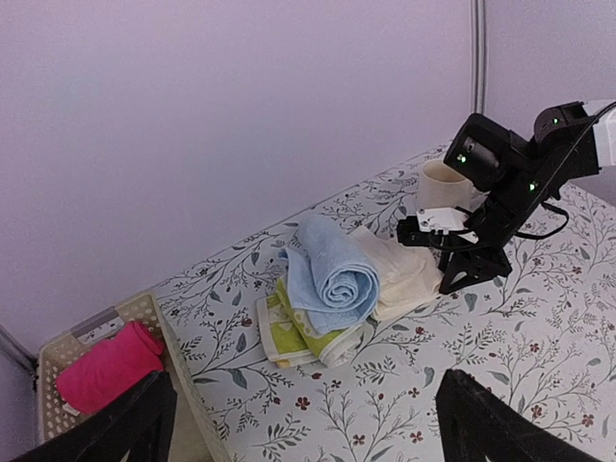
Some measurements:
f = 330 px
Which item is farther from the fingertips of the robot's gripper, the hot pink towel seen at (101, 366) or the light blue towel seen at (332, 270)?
the hot pink towel
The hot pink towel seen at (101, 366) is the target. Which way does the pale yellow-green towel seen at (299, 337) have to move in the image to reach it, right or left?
left
